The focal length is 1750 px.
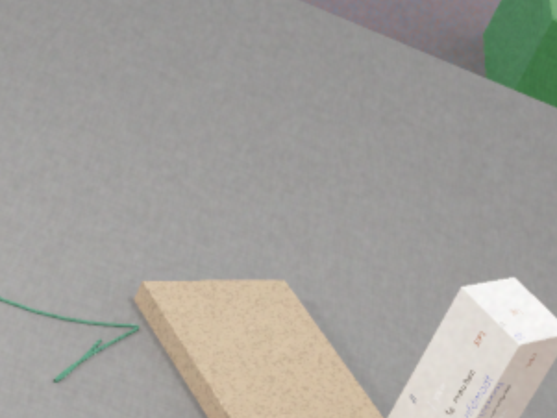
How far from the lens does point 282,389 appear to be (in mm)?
1462

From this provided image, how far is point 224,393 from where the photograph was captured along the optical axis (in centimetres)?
142.7

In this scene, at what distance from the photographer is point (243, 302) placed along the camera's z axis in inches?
60.90

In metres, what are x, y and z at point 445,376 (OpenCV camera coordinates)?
(0.137, 0.138, 1.433)

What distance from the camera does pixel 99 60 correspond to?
6.097 feet

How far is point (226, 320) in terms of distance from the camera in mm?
1513

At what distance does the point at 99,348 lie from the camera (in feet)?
4.73

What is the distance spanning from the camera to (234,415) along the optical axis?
1408 mm

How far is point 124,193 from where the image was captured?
5.453ft
